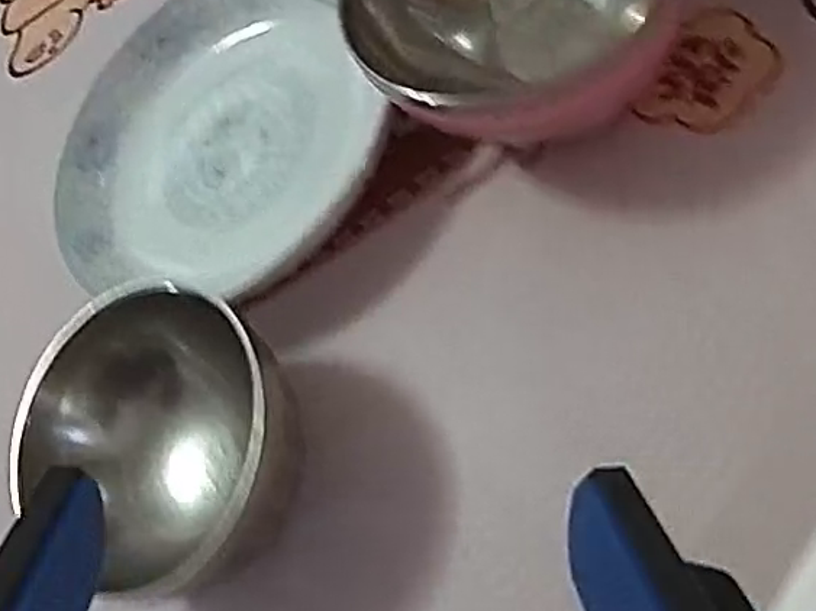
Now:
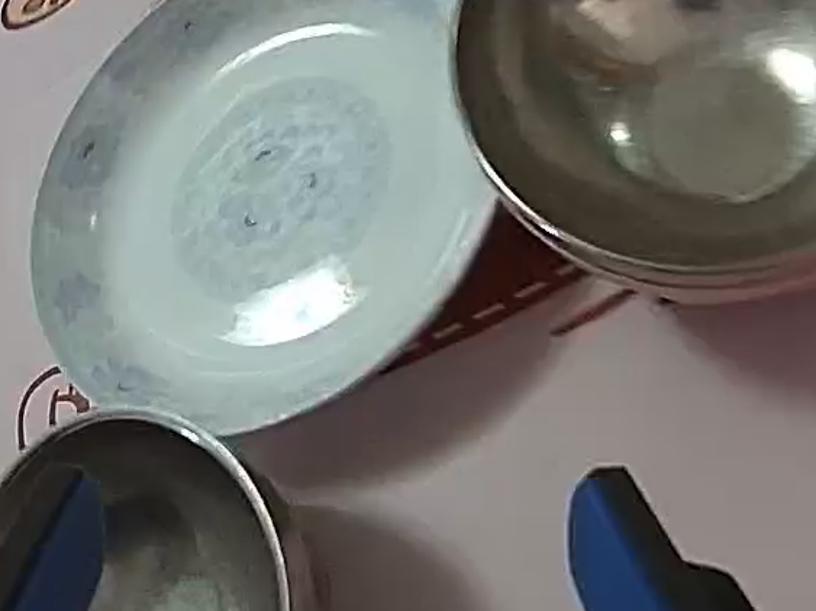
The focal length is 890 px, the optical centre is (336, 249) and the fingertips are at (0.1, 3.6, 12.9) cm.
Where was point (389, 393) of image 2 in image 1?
[335, 272]
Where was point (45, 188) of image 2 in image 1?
[61, 172]
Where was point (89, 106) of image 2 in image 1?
[89, 109]
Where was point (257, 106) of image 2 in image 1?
[218, 90]
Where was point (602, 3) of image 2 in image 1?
out of view
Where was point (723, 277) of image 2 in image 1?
[542, 111]
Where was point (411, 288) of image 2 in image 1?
[340, 187]
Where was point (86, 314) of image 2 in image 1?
[101, 258]
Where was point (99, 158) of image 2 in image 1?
[102, 147]
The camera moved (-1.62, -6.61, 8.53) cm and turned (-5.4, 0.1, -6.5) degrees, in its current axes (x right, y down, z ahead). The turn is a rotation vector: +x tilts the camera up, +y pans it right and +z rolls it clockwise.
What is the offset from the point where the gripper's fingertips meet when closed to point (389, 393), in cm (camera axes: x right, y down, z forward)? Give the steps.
Same point in image 1: (335, 272)
Lens distortion: small
Without the rotation = (335, 272) rotated by (5.4, -0.1, 6.5) degrees = (336, 188)
Parallax in y = 188 - 393 = -205 px
Pixels from centre = 188 - 249 = -61 px
Depth = (focal length × move down - pixels from centre × move ahead) / parallax = (890 × (-6.61) - (-61) × 8.53) / (-205) = (-5882.9 - (-520.33)) / (-205) = -5362.57 / (-205) = 26.2 cm
Right of the camera = (x - centre x) × depth / focal length = (389 - 336) × 26.2 / 890 = 1.6 cm
Down from the camera = (y - centre y) × depth / focal length = (393 - 249) × 26.2 / 890 = 4.2 cm
Offset = (right, down, depth) - fingertips = (1.6, 4.2, 26.2) - (0.1, 3.6, 12.9) = (1.5, 0.6, 13.3) cm
Between the fingers? no
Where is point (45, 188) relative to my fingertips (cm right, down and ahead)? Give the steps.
Same point in image 1: (61, 172)
Lens distortion: small
Without the rotation = (61, 172) rotated by (5.4, -0.1, 6.5) degrees = (71, 55)
Parallax in y = 55 - 188 = -133 px
Pixels from centre = 55 - 249 = -194 px
Depth = (focal length × move down - pixels from centre × move ahead) / parallax = (890 × (-6.61) - (-194) × 8.53) / (-133) = (-5882.9 - (-1654.82)) / (-133) = -4228.08 / (-133) = 31.8 cm
Right of the camera ≈ -10.8 cm
Down from the camera ≈ -2.2 cm
Offset = (right, down, depth) - fingertips = (-10.8, -2.2, 31.8) - (0.1, 3.6, 12.9) = (-10.9, -5.8, 18.9) cm
Between the fingers? no
